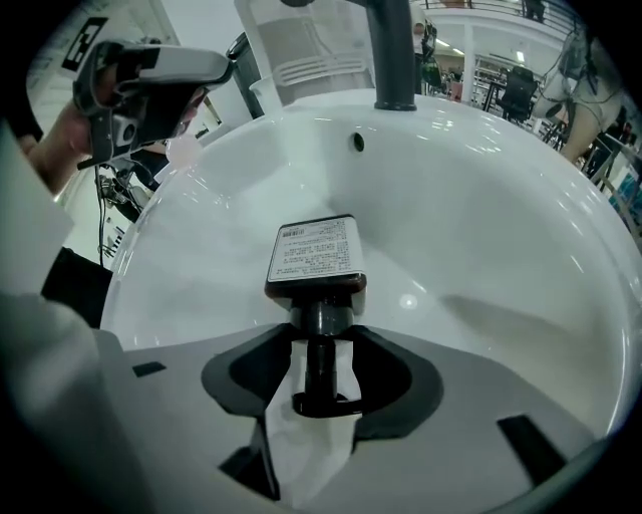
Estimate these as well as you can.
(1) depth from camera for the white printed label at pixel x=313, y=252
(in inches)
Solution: 3.7 in, roughly.
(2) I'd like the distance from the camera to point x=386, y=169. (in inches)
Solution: It's 4.9 in away.
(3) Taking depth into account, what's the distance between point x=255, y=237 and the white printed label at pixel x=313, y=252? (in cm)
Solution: Best guess: 17.4 cm.
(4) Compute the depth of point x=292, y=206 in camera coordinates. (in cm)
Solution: Roughly 24.8 cm from the viewpoint.
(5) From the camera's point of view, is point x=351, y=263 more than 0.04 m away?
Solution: Yep.
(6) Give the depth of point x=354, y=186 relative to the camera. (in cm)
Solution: Close to 17.2 cm.
